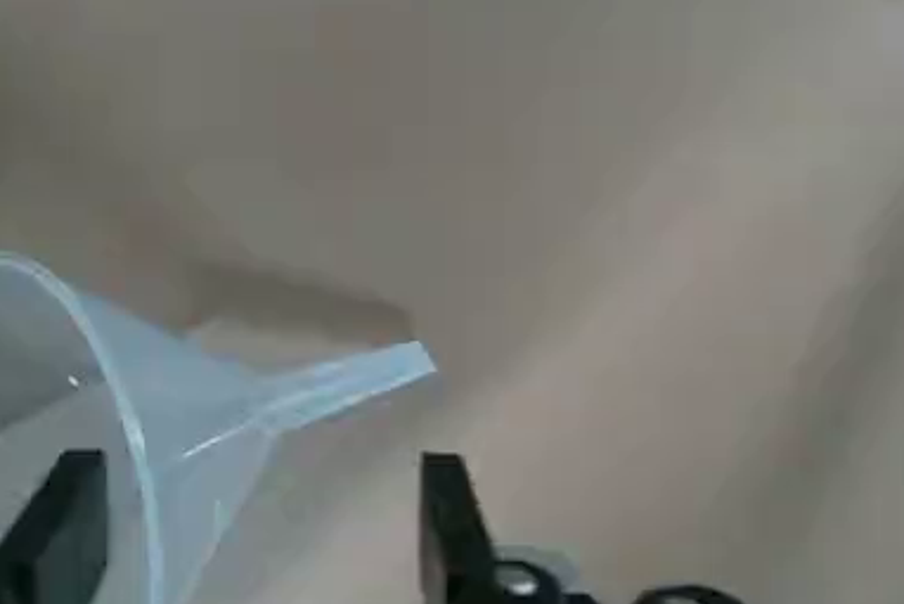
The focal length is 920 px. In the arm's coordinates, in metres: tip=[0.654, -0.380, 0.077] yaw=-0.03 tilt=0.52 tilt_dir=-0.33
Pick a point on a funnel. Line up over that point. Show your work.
Funnel: pixel (39, 373)
Where the gripper would land: (206, 434)
Error right in the picture ≈ -0.022 m
Error up in the picture ≈ -0.004 m
Picture right, in the arm's axes = (cos(yaw), sin(yaw)) = (cos(-0.03), sin(-0.03)) = (1.000, -0.030)
Picture up, in the arm's axes = (-sin(yaw), cos(yaw)) = (0.030, 1.000)
Move = error right × picture right + error up × picture up = -0.022 × (1.000, -0.030) + (-0.004) × (0.030, 1.000) = (-0.022, -0.003) m
Goal = tip + move = (0.654, -0.380) + (-0.022, -0.003) = (0.632, -0.383) m
Length of the move = √((-0.022)² + (-0.003)²) = 0.022 m
Already lined up (within 0.02 m)? 0.022 ≥ 0.02, so no
